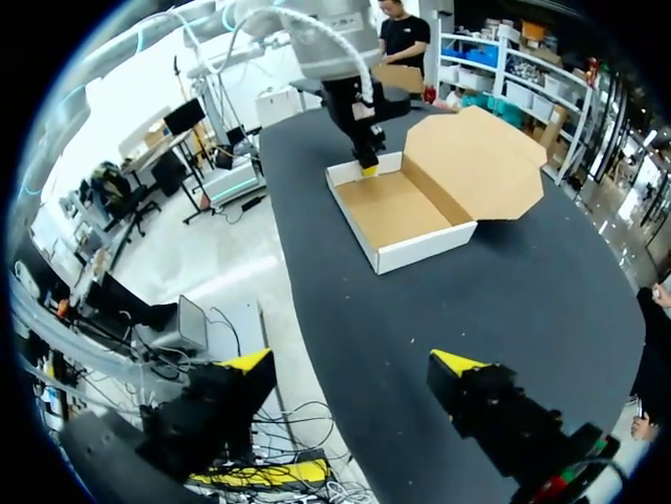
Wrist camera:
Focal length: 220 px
Depth of the box at pixel x=403, y=210 from the viewer? Use inches. Round it.
~12 in
Determine the distance from point x=367, y=161 to point x=265, y=275. Use inches. Round it.
~41 in
I'd like to know which is nearer the camera: point x=439, y=196 or point x=301, y=445.
Point x=439, y=196
Is the camera closer to point x=243, y=116 than to point x=265, y=275? True or false?
False
From the camera, how far is point x=367, y=161? Use inches. Round it.
~12 in
Estimate the real-world distance between the box at pixel x=403, y=210 and point x=301, y=445. Use inches. Round it.
~36 in
